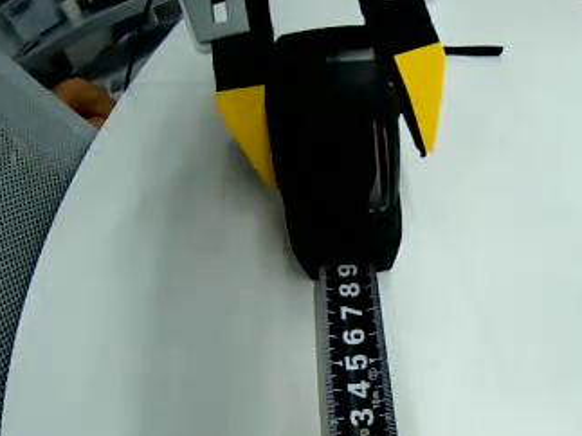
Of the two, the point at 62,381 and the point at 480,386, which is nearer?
the point at 480,386

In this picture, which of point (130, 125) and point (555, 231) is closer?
point (555, 231)

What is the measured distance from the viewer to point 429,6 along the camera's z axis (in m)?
0.337

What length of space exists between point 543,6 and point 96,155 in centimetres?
48.9

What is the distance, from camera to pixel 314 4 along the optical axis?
1.243 ft

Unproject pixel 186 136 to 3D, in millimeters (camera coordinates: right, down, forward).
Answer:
(-74, -59, 255)

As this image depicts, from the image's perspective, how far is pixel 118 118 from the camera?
30.9 cm

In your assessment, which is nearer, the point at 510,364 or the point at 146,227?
the point at 510,364

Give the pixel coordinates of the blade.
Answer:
(355, 377)

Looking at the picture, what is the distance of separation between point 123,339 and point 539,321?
0.188 metres

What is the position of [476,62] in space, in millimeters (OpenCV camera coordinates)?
(132, -127, 251)

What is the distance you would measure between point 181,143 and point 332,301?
0.546 feet

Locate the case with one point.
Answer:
(343, 161)

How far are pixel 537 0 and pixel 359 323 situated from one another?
471mm

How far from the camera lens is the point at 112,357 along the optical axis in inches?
6.34

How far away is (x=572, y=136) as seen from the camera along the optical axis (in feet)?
0.614

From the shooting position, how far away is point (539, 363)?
114 mm

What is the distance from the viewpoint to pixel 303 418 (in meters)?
0.125

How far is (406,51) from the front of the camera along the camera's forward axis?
0.438ft
